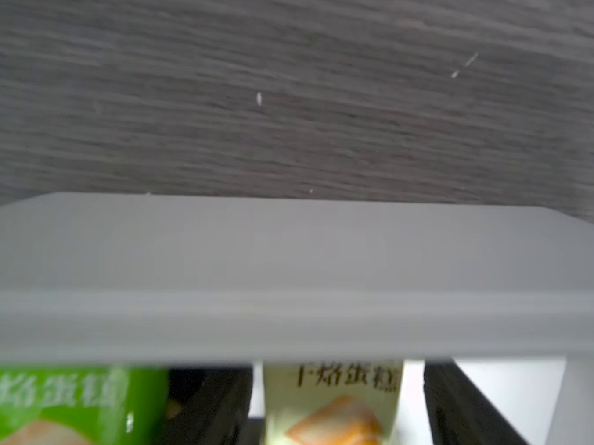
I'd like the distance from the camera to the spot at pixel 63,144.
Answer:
About 8.5 cm.
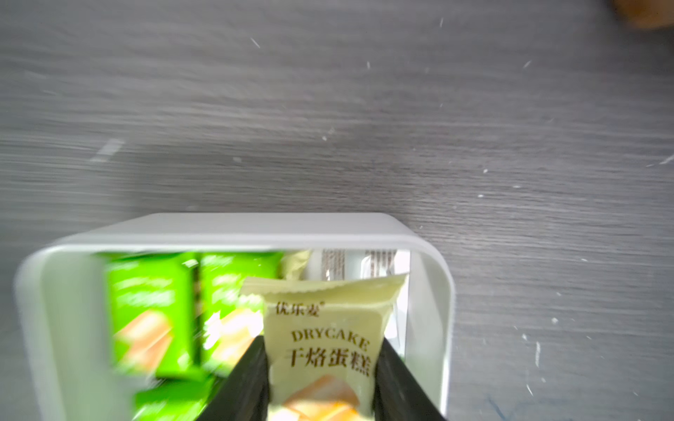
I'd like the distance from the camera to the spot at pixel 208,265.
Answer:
About 12.5 cm.
